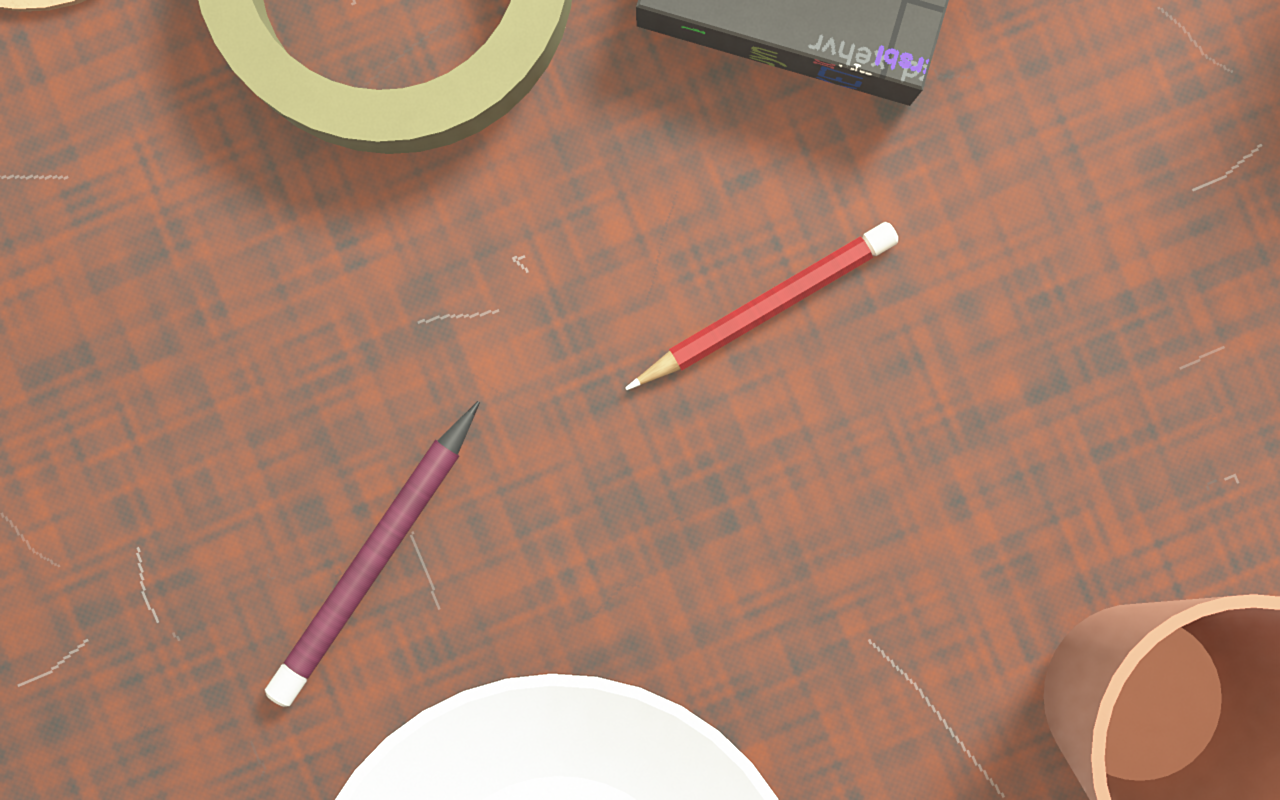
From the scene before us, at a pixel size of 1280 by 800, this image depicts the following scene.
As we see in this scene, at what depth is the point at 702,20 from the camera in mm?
536

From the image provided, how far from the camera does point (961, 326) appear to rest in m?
0.562

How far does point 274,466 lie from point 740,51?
177mm

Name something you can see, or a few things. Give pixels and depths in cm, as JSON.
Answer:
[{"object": "pencil", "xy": [771, 303], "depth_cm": 55.5}]

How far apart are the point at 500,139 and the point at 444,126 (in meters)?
0.028

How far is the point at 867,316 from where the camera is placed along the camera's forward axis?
22.11 inches

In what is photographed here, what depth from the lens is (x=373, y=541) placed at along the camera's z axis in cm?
55.3

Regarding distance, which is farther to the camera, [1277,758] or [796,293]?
[796,293]

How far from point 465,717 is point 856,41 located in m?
0.213

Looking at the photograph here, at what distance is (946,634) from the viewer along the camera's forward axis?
22.05 inches

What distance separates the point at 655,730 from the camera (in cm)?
54.0

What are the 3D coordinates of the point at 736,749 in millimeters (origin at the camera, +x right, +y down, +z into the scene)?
(26, 95, 535)

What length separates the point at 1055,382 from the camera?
561 mm

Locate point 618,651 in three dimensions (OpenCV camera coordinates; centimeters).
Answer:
(-0.6, 7.2, 56.0)

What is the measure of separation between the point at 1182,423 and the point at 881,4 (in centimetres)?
14.7

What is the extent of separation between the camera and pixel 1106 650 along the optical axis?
482mm

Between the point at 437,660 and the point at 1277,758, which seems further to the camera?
the point at 437,660
